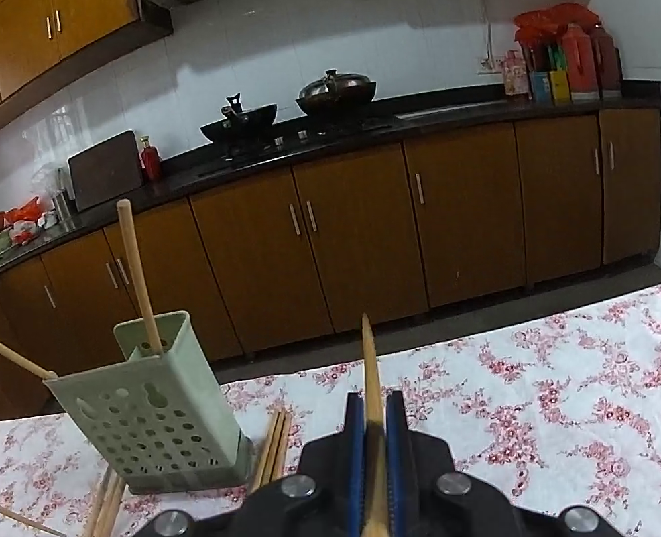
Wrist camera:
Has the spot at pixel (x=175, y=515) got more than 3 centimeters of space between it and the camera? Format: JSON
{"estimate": true}
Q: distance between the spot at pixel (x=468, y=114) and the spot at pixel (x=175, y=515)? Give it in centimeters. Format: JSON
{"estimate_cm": 154.0}
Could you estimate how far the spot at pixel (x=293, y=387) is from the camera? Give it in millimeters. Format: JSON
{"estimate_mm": 418}
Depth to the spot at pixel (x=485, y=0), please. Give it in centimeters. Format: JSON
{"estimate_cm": 158.5}
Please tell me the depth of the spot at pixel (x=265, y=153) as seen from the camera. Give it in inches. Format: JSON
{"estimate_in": 56.3}
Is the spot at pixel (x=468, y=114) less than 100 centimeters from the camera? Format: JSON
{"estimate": false}
